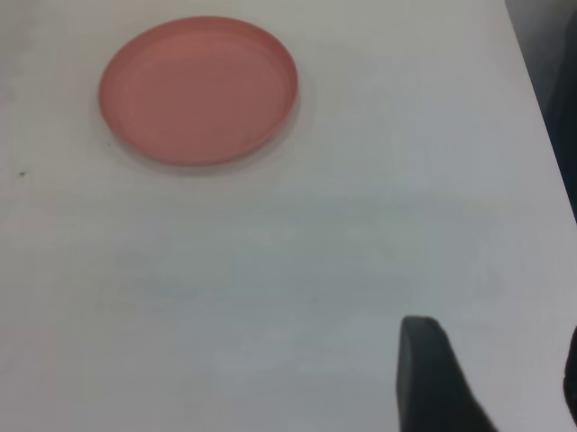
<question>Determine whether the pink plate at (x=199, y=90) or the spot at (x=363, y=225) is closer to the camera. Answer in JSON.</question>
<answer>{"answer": "spot at (x=363, y=225)"}</answer>
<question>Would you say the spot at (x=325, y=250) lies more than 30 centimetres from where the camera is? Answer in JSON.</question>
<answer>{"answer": true}</answer>
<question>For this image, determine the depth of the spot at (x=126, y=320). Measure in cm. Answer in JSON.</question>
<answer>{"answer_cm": 45.4}</answer>
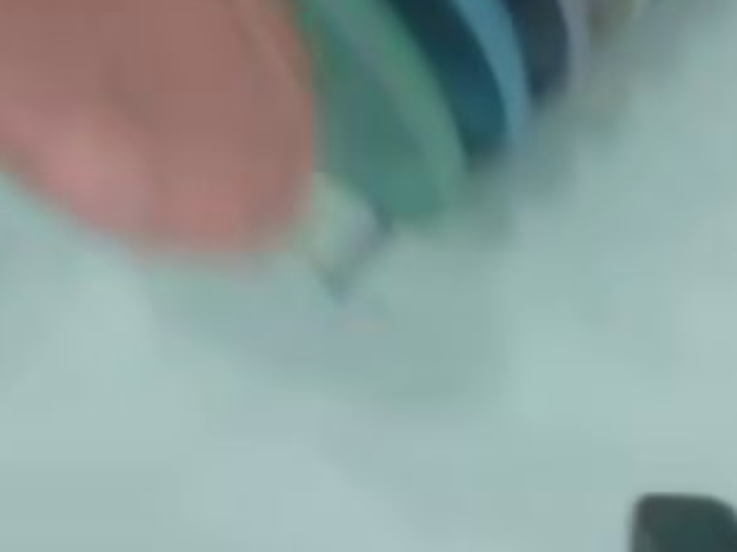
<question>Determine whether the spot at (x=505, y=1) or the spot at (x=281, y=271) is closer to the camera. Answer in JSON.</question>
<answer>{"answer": "spot at (x=505, y=1)"}</answer>
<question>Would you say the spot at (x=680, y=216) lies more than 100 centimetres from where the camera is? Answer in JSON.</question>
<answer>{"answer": false}</answer>
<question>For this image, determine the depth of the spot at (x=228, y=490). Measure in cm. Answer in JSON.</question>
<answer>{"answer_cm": 64.8}</answer>
